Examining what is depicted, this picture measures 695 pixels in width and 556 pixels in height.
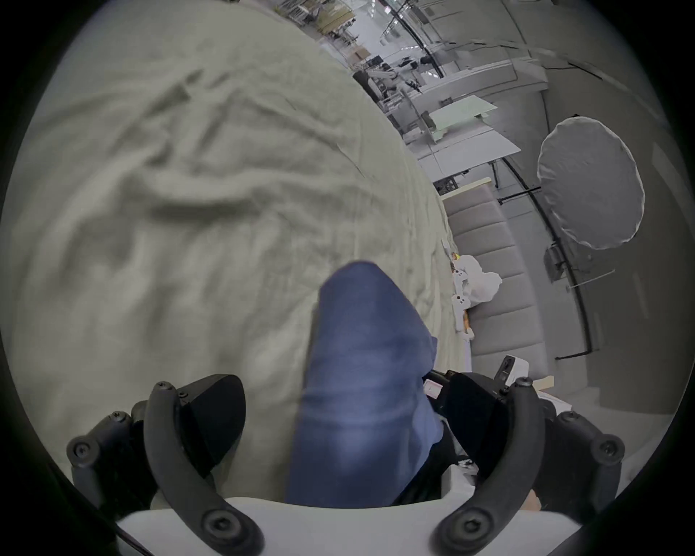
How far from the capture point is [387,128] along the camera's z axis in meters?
0.499

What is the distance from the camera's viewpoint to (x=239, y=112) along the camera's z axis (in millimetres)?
95

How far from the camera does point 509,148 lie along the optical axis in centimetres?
181.6

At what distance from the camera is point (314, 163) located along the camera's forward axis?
0.503ft

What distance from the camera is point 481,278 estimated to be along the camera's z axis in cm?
71.9

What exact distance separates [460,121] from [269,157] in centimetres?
419.7

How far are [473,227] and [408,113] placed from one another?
4354mm

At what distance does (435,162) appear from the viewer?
2693mm

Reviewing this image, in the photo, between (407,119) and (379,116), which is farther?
(407,119)

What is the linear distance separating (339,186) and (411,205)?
0.903 feet

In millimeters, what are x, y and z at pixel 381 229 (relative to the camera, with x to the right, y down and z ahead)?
(38, -56, 229)

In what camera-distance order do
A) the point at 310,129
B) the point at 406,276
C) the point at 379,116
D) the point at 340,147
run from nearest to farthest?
the point at 310,129, the point at 340,147, the point at 406,276, the point at 379,116

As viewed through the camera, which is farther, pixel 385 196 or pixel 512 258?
pixel 512 258

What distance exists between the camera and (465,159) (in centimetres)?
226.8

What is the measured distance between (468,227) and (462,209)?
139 millimetres

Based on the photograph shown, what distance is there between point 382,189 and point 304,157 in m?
0.156

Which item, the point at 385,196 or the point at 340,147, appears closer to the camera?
the point at 340,147

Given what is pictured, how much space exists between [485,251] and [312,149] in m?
1.017

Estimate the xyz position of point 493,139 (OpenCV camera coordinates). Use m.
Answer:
(2.178, -2.096, 2.097)

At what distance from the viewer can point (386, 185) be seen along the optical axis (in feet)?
0.957

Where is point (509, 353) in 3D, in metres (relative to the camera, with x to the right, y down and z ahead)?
(0.686, 0.318, 0.660)

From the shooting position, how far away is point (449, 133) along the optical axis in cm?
284.1

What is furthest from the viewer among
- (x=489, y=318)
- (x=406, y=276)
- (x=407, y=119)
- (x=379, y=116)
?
(x=407, y=119)
